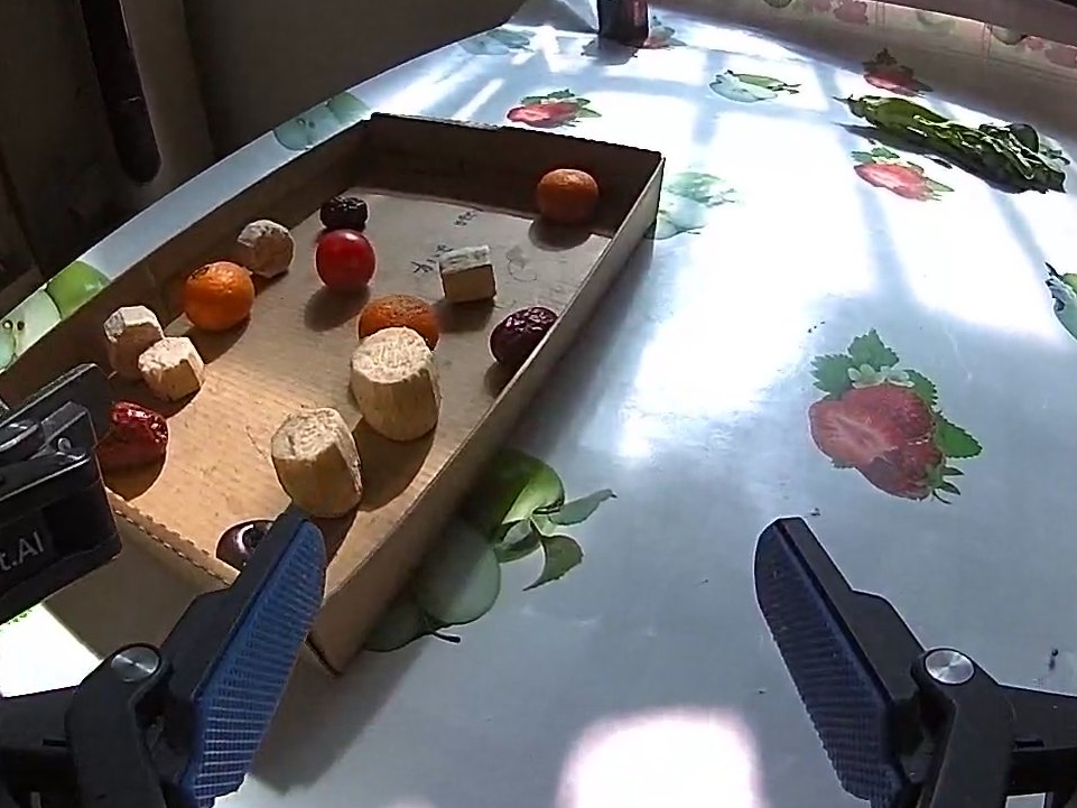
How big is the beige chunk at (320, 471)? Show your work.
Real span ≈ 3.6 cm
Opposite edges: (298, 412), (336, 514)
Apparent span = √((336 - 298)² + (514 - 412)²) = 109 px
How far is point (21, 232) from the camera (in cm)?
161.4
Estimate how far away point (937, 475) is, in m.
0.226
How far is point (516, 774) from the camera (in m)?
0.156
